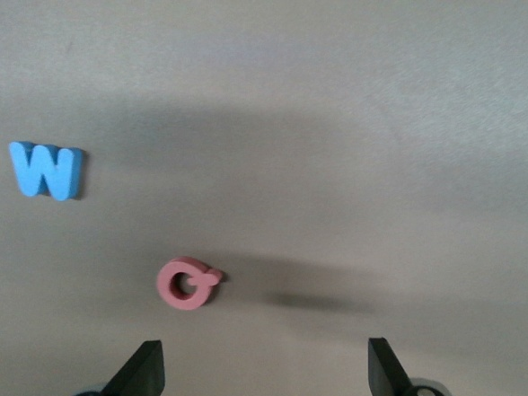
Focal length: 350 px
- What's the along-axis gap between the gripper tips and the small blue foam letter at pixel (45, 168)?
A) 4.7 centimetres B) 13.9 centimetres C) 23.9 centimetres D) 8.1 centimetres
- A
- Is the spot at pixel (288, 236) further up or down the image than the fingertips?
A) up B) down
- A
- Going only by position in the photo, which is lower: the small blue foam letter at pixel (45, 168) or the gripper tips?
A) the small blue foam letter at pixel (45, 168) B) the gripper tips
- B
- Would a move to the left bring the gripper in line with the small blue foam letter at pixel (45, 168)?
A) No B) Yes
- B
